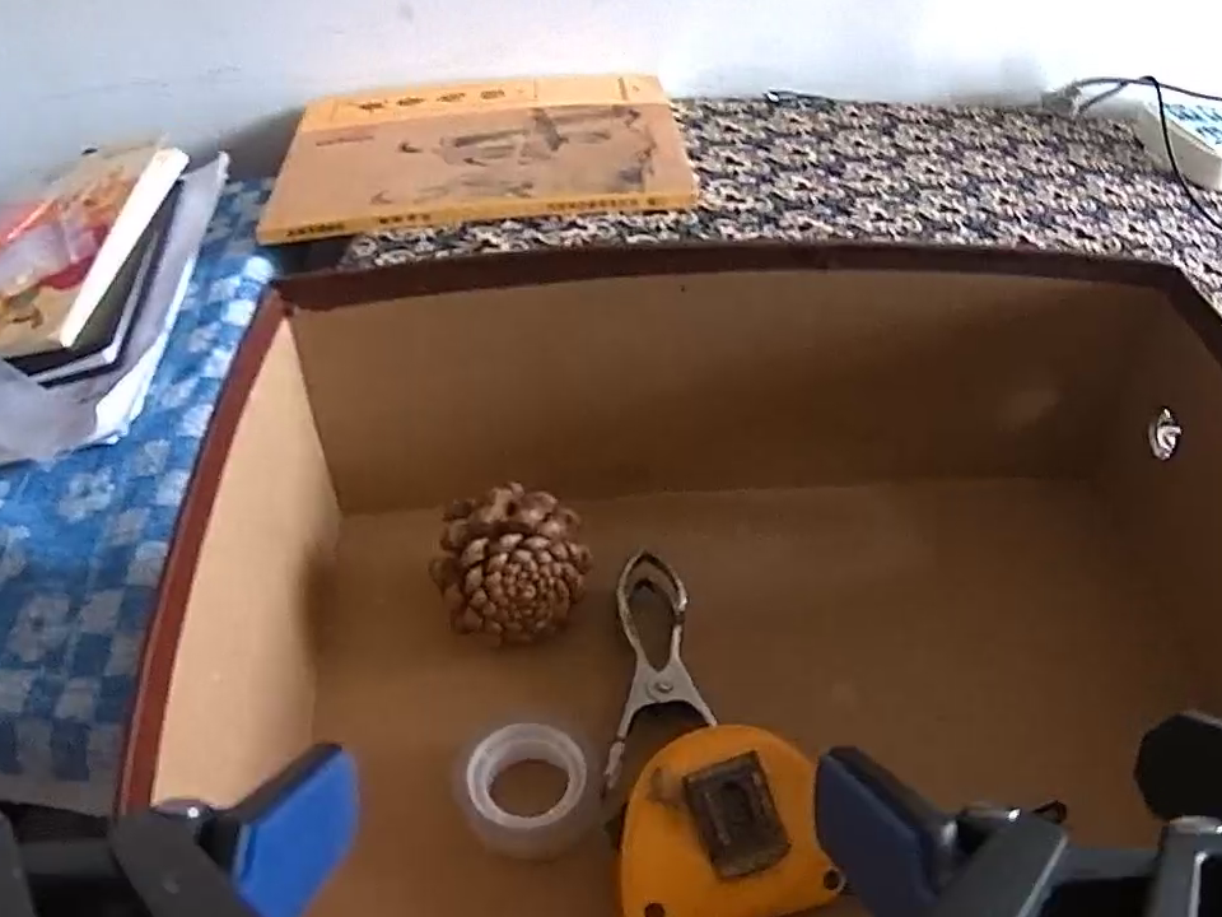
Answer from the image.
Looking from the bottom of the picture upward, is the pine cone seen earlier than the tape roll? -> No
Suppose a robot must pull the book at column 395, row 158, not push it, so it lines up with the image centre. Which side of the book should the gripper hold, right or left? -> Right
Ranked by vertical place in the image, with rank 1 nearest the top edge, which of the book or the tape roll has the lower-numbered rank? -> The book
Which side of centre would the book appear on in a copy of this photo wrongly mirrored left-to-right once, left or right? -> Right
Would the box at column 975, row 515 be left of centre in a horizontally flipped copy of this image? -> Yes
